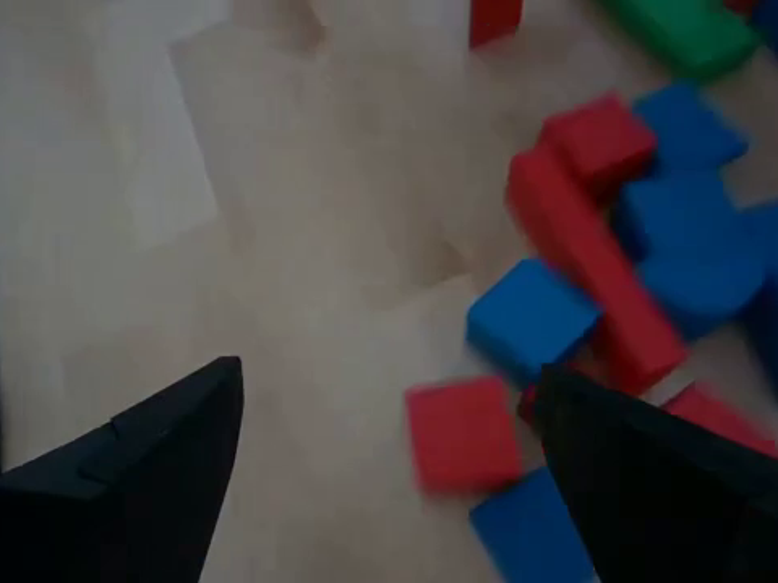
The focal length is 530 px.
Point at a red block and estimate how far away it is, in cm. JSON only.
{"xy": [465, 429], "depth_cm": 15.5}
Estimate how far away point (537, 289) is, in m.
0.171
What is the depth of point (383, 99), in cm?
25.8
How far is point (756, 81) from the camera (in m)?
0.224
